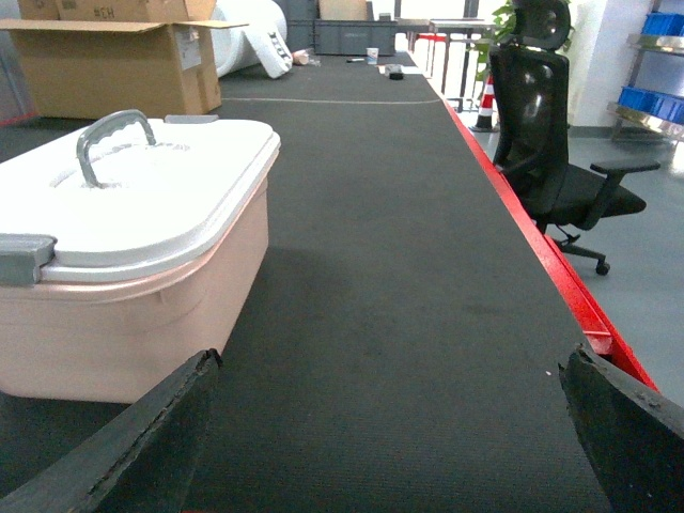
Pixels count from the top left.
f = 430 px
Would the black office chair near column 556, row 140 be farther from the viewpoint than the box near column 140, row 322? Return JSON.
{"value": true}
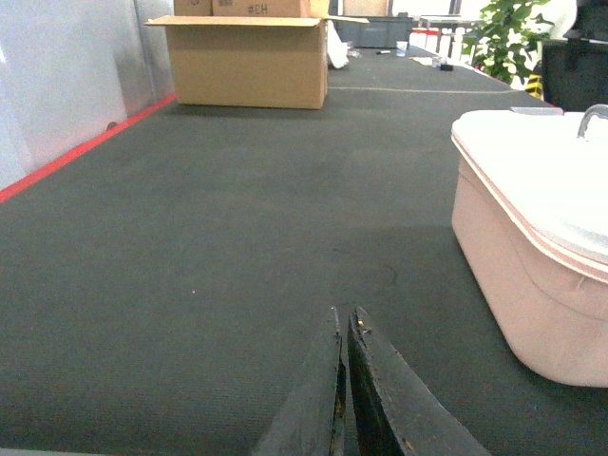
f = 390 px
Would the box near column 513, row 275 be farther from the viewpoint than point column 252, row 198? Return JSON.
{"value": false}
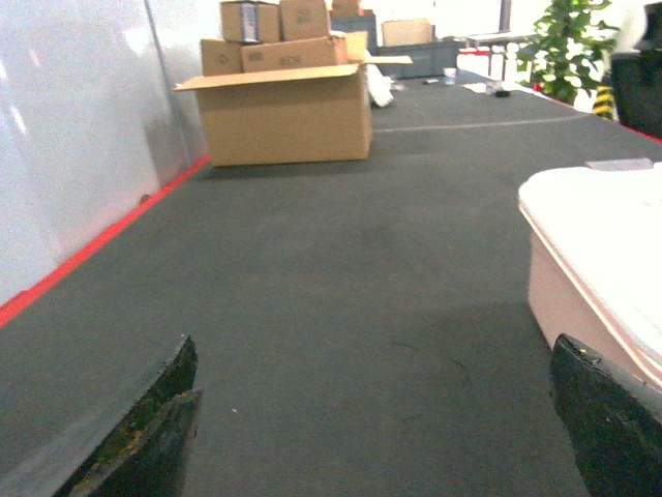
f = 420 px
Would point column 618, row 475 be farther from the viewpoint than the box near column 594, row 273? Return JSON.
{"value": false}
